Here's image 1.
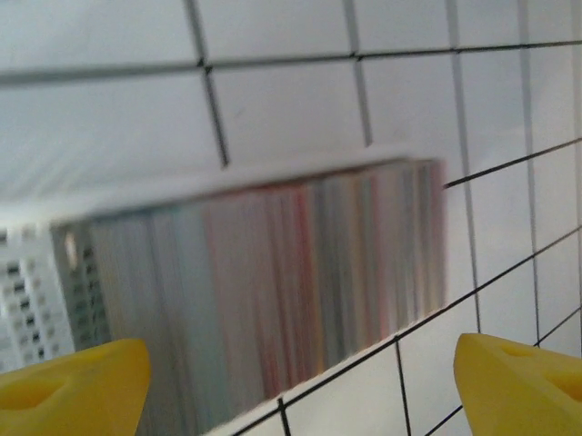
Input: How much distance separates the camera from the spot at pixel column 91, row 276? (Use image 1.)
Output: Approx. 15.7 centimeters
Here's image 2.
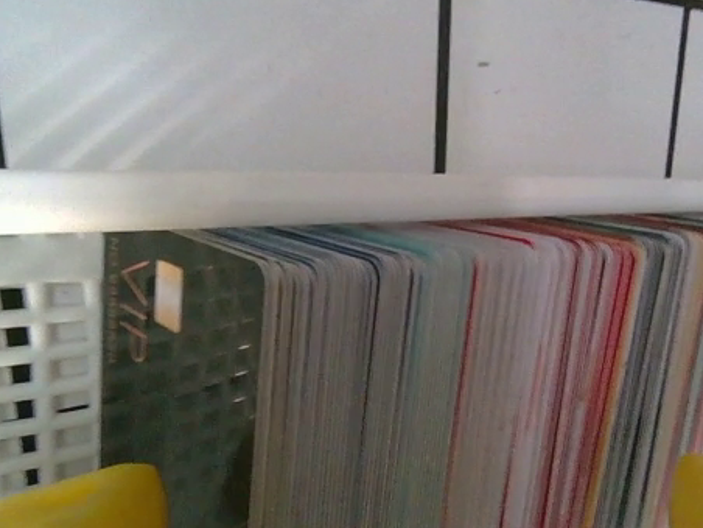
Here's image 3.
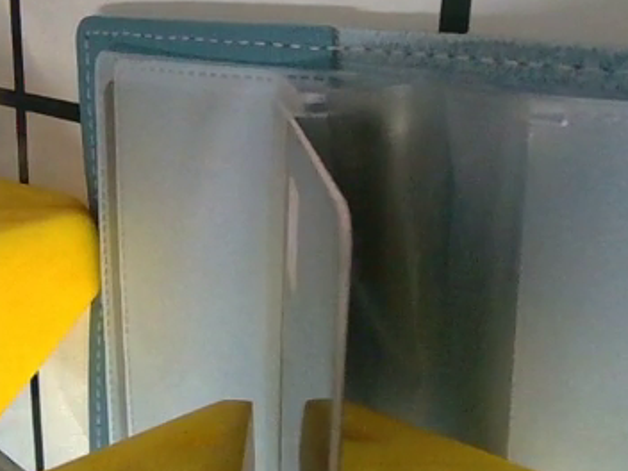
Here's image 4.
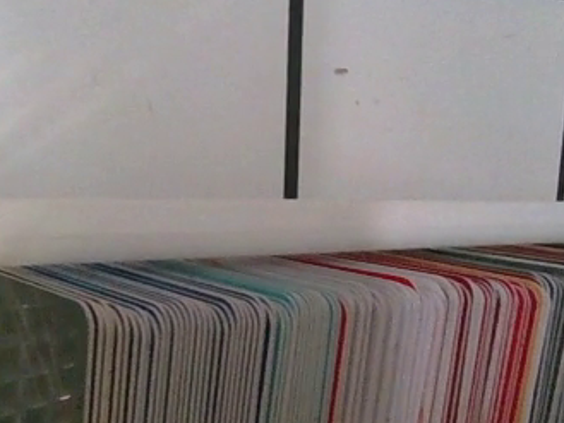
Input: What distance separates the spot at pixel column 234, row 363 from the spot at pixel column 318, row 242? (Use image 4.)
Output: Approx. 3.4 centimeters
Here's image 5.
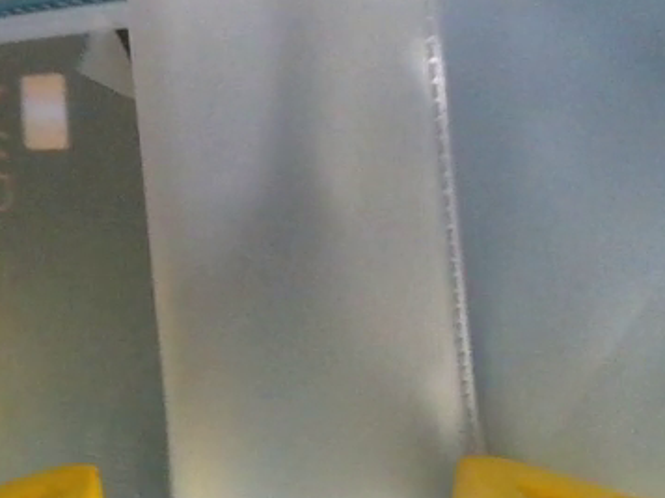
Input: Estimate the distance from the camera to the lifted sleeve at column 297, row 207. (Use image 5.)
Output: Approx. 8.6 centimeters
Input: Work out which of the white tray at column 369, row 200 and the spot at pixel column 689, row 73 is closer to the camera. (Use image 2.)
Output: The white tray at column 369, row 200
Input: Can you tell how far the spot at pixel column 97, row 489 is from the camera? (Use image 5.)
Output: Approx. 9.0 centimeters
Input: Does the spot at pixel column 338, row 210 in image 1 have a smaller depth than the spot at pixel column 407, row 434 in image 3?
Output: No
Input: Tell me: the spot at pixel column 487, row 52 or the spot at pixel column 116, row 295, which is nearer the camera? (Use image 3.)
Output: The spot at pixel column 487, row 52
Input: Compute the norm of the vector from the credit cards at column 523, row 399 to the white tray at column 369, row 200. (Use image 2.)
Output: Approx. 4.8 centimeters
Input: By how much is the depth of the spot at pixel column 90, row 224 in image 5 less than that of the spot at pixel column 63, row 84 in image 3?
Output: 3.0 centimeters
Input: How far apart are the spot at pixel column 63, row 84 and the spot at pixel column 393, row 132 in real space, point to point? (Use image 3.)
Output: Approx. 7.9 centimeters
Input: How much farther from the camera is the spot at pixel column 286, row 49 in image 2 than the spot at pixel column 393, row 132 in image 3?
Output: 4.8 centimeters
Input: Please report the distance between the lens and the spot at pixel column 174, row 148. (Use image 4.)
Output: Approx. 13.7 centimeters
